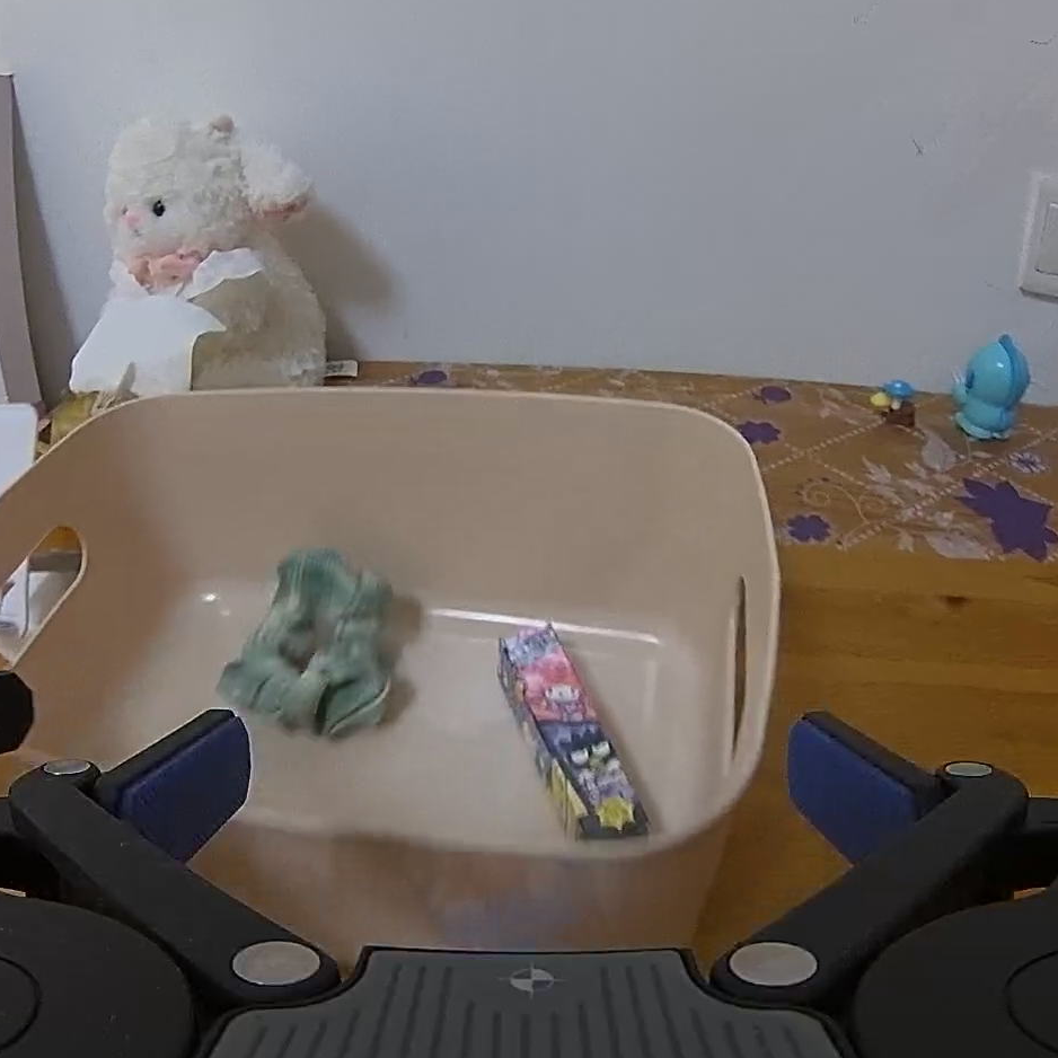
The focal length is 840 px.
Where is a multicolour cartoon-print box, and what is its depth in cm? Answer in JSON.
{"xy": [571, 749], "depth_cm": 31.0}
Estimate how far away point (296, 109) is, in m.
0.534
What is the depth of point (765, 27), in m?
0.450
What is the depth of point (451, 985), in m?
0.055
